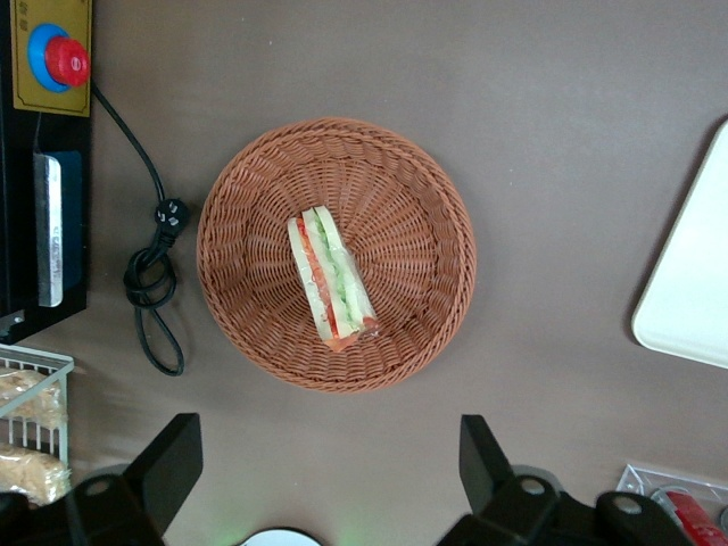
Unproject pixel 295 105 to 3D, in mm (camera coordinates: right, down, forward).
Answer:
(-77, -186, 470)

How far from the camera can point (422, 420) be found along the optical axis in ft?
1.84

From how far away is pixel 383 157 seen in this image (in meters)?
0.44

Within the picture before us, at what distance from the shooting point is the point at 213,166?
49.5 cm

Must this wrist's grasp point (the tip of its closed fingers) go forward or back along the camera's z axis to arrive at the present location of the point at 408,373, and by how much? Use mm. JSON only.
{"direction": "forward", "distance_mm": 321}

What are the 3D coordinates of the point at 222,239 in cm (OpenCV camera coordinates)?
(-15.7, -4.3, 47.8)

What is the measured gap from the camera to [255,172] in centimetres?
45.7

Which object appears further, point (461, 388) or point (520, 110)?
point (461, 388)

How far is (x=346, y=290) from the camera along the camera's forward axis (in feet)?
1.38

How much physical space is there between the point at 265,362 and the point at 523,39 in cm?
43.1

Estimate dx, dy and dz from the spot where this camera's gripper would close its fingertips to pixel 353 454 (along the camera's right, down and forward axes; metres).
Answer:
(-0.006, 0.181, 0.421)

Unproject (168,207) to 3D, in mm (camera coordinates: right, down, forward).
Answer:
(-220, -79, 488)

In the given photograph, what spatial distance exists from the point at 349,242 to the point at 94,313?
13.63 inches

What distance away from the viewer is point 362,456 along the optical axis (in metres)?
0.58

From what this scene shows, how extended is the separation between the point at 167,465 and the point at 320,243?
333 mm

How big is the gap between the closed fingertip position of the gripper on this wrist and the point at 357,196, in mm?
341

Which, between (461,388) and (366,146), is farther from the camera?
(461,388)

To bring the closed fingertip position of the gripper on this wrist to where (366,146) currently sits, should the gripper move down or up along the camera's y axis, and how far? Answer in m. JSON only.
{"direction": "up", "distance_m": 0.183}

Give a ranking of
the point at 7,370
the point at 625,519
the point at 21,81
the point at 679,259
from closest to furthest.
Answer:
the point at 625,519
the point at 21,81
the point at 679,259
the point at 7,370

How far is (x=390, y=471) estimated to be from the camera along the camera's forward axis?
587mm

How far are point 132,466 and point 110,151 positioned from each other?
0.49 metres

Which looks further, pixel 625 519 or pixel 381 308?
pixel 381 308

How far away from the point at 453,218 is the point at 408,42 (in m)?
0.19

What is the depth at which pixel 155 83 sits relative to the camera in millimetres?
475

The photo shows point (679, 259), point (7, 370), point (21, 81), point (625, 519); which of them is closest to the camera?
point (625, 519)

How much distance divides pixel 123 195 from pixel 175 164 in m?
0.08

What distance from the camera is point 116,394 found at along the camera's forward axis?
0.59 meters
